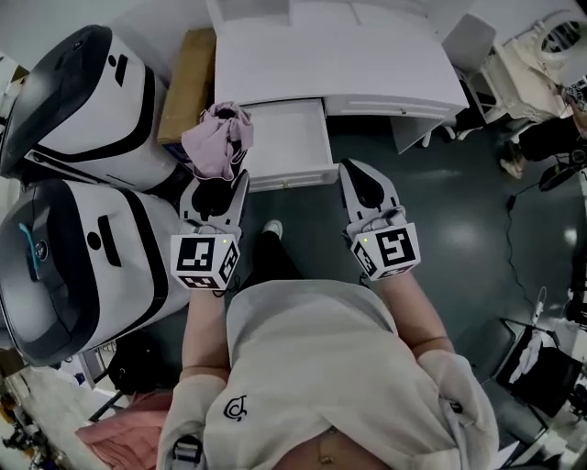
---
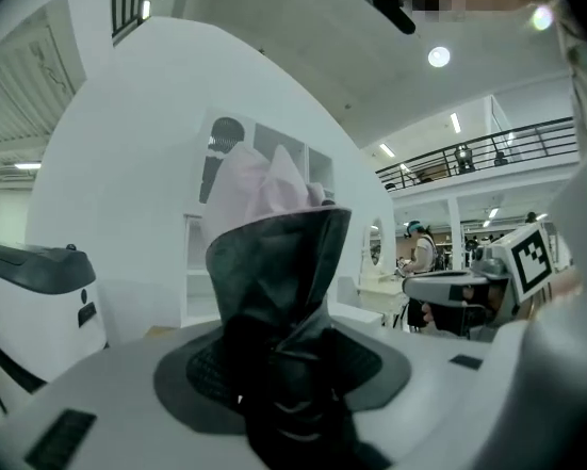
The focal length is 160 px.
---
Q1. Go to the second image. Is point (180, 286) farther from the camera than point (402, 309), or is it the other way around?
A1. Point (402, 309).

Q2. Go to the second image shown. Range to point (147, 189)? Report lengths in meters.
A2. Around 0.534 m.

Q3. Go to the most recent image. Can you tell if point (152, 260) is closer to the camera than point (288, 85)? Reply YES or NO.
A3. YES.

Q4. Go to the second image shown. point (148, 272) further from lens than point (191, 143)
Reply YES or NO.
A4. NO.

